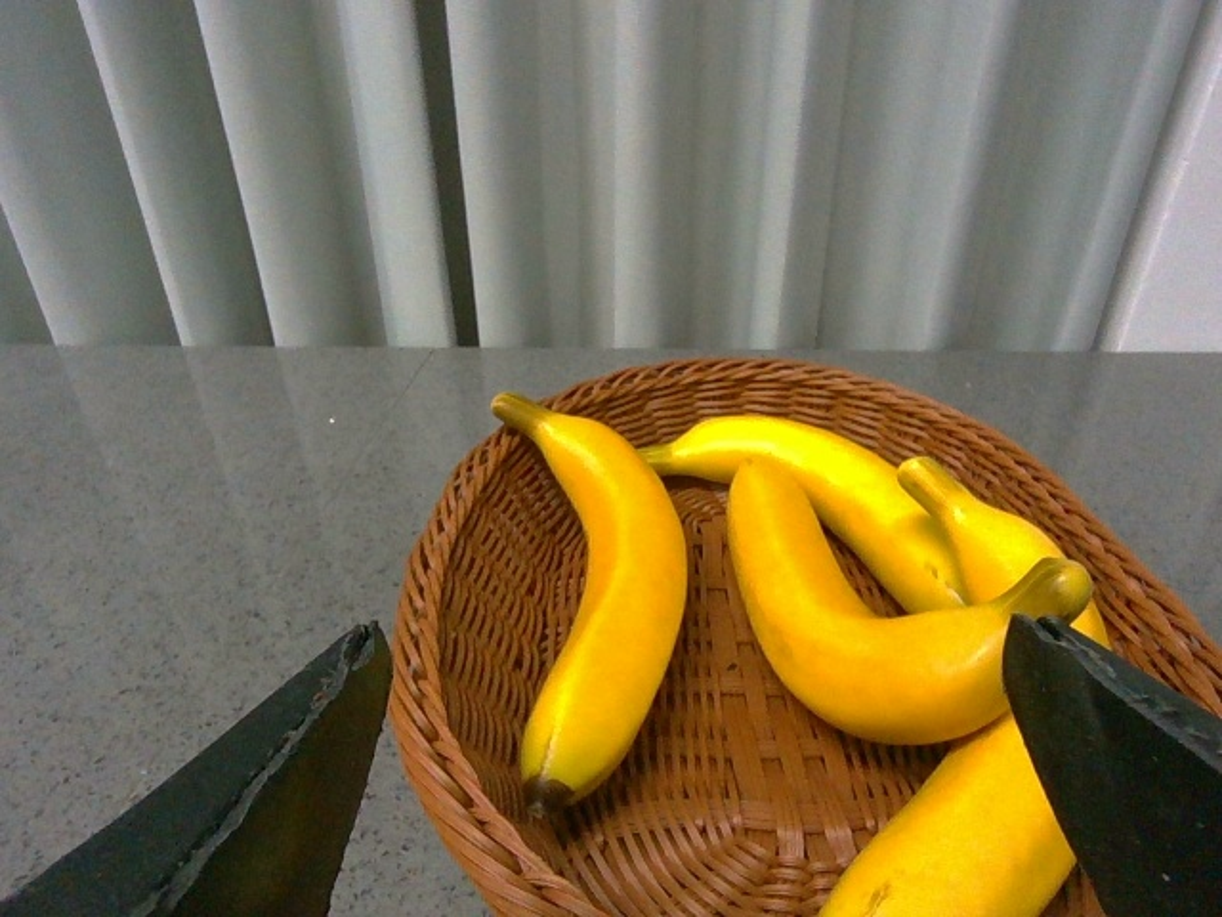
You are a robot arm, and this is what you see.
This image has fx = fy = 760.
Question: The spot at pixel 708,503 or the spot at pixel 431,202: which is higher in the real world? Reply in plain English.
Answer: Of the spot at pixel 708,503 and the spot at pixel 431,202, the spot at pixel 431,202 is higher.

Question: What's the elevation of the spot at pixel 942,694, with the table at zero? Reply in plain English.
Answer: Measured up from the table, the spot at pixel 942,694 is at 2.7 inches.

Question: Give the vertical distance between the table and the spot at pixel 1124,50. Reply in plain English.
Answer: Relative to the table, the height of the spot at pixel 1124,50 is 8.5 inches.

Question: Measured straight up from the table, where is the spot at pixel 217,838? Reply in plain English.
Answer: Relative to the table, the height of the spot at pixel 217,838 is 6.7 inches.

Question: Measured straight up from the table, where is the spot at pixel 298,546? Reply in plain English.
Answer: The spot at pixel 298,546 is 0.0 inches above the table.

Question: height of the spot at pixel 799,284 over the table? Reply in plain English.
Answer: Measured up from the table, the spot at pixel 799,284 is at 1.9 inches.

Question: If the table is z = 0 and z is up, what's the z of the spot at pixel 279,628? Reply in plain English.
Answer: The spot at pixel 279,628 is 0.0 inches above the table.

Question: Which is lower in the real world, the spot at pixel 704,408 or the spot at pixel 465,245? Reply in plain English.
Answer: The one that's lower is the spot at pixel 704,408.

